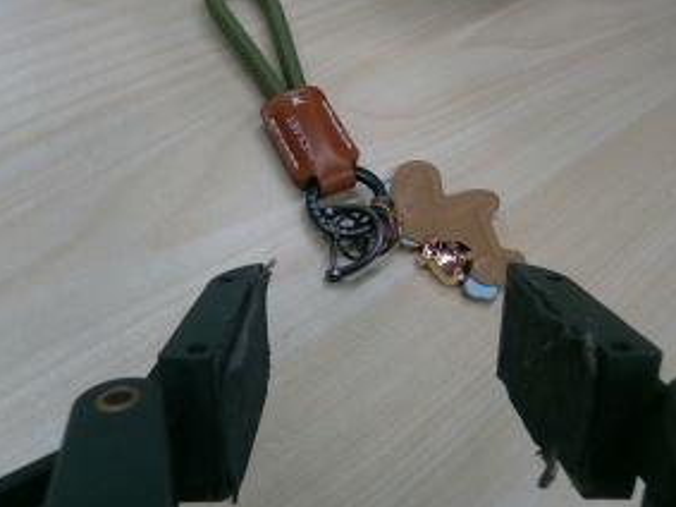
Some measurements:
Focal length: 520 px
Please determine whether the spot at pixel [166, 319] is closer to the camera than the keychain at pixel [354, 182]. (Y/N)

Y.

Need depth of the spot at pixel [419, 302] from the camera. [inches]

6.9 in.

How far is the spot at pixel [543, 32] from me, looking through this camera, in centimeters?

24.6 cm.

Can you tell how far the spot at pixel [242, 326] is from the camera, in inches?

3.3 in.

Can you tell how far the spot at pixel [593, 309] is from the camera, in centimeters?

8.1 cm.

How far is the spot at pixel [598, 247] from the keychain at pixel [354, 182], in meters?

0.102 m.

